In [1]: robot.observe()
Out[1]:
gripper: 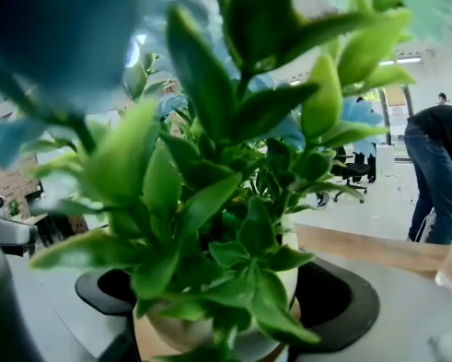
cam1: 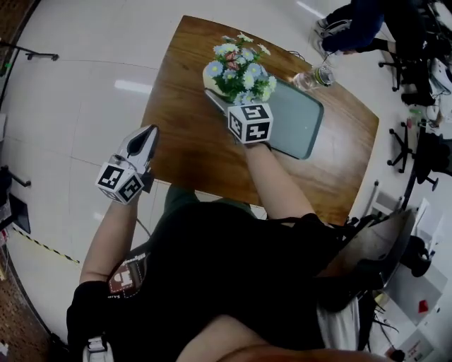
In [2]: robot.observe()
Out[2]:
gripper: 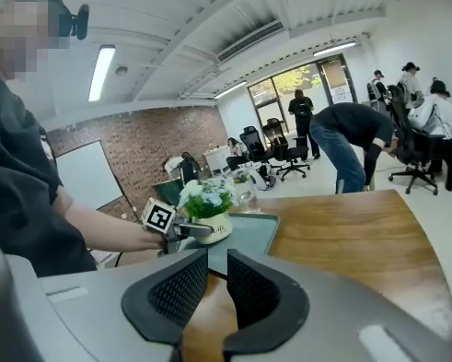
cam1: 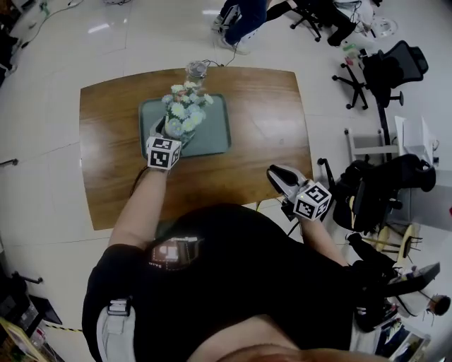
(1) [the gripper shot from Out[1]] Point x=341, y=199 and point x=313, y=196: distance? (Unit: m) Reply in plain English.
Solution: Approximately 0.56 metres.
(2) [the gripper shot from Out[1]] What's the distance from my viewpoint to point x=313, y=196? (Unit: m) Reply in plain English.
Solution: Depth: 1.63 metres.
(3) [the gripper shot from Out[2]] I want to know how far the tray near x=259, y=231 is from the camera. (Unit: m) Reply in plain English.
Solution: It's about 0.41 metres away.
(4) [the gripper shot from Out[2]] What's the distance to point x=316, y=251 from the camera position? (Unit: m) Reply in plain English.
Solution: That's 0.27 metres.
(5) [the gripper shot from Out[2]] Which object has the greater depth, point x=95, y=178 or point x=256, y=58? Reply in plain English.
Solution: I'd go with point x=256, y=58.
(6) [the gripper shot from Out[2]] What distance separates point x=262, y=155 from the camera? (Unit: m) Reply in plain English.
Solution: 2.84 metres, roughly.
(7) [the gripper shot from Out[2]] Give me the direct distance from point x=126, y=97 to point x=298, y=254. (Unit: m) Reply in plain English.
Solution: ~4.00 metres
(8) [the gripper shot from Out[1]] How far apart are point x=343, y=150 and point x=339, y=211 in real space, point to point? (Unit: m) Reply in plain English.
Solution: It comes to 1.09 metres.
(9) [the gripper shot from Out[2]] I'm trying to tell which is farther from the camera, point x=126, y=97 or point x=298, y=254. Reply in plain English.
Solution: Point x=126, y=97.
